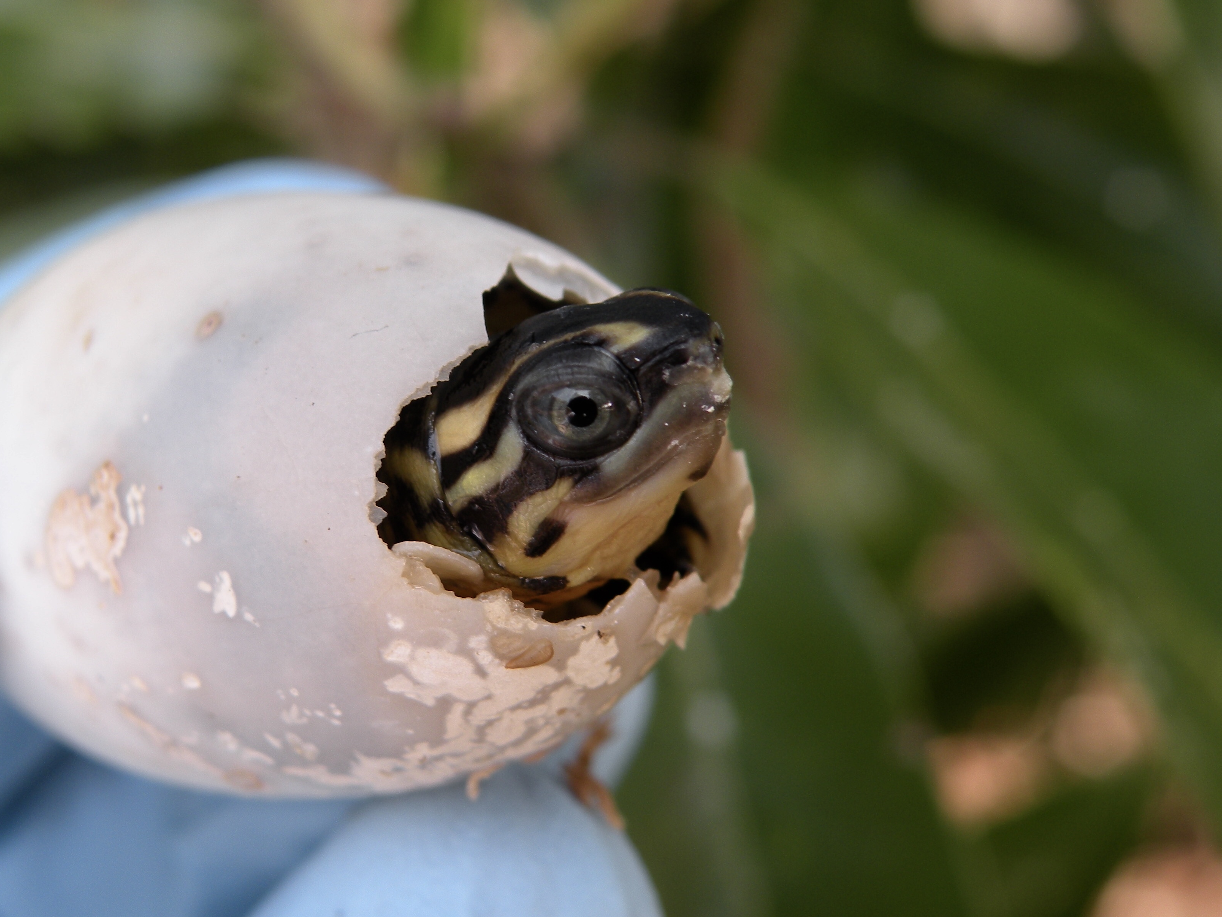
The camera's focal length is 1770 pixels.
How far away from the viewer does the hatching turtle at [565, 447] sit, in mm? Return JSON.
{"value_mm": 88}
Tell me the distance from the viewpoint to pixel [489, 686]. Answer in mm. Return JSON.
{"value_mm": 92}
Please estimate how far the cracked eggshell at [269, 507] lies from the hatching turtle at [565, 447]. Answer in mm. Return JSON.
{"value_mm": 16}
